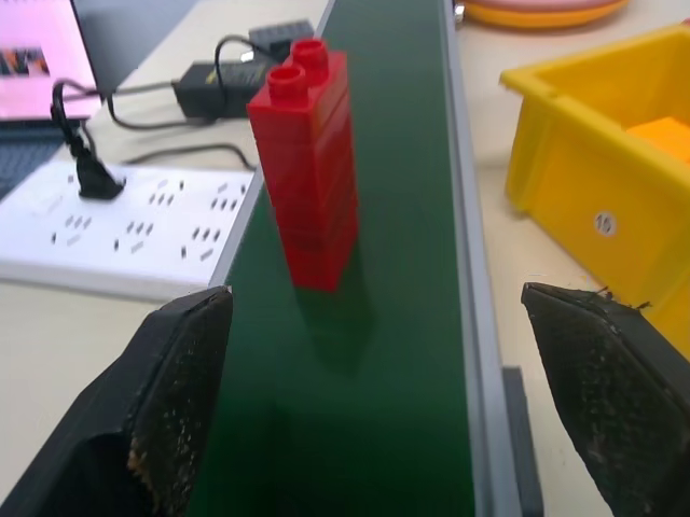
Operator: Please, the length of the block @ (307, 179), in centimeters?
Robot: ~7.5 centimeters.
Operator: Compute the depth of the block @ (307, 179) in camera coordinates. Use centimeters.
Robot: ~12.1 centimeters.
